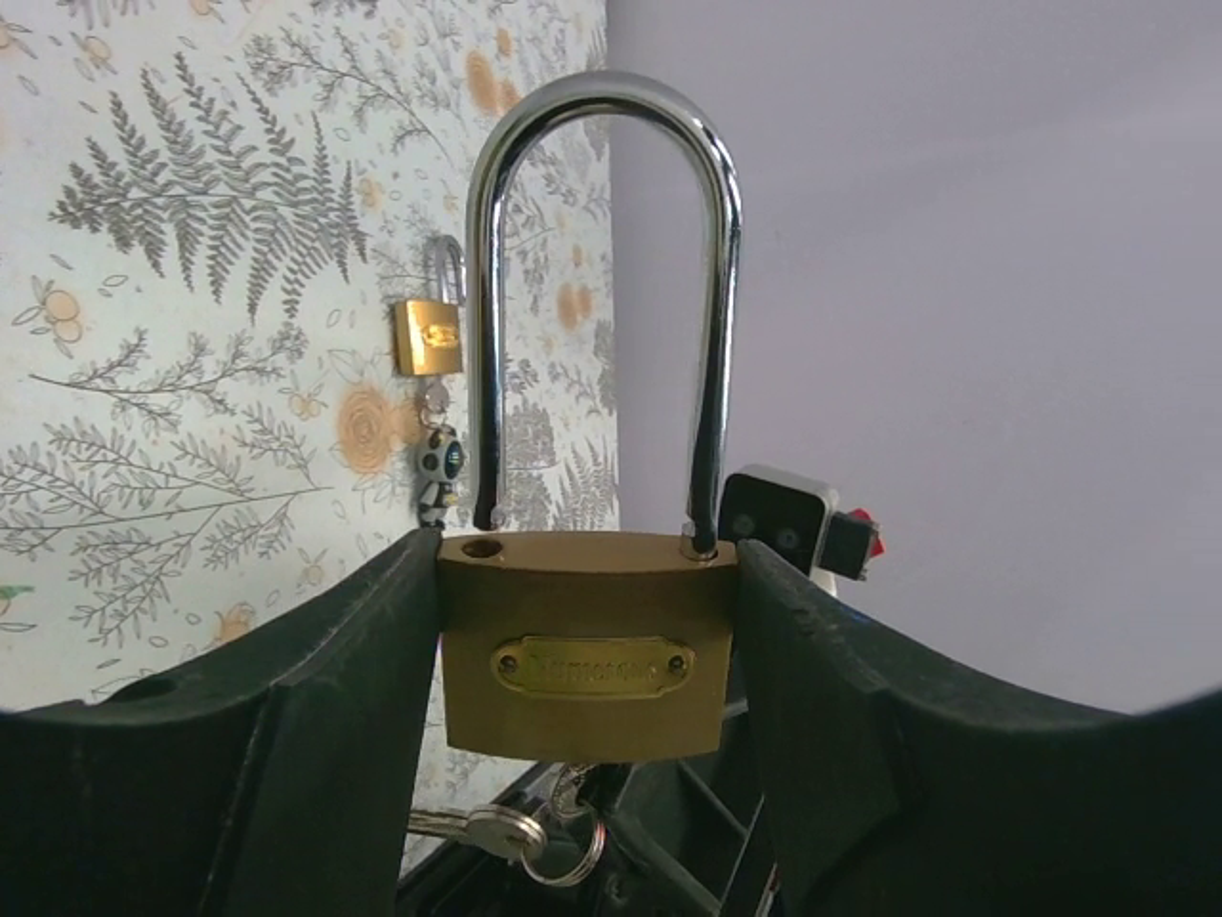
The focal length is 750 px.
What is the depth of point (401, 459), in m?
0.403
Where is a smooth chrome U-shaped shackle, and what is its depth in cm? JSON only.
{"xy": [566, 100], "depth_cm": 11.0}
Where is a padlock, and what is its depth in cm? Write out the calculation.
Pixel: (583, 639)
Endpoints: (586, 761), (593, 73)
Apparent size = √((593 - 586)² + (761 - 73)²) = 688 px
Actual size ≈ 12.1 cm
Distance = focal length × actual size / apparent size = 750 × 12.1 / 688 = 13.2 cm
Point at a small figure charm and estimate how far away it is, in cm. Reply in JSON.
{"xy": [443, 457], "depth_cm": 40.2}
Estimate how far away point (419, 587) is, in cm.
12.8
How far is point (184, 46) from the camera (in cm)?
28.0
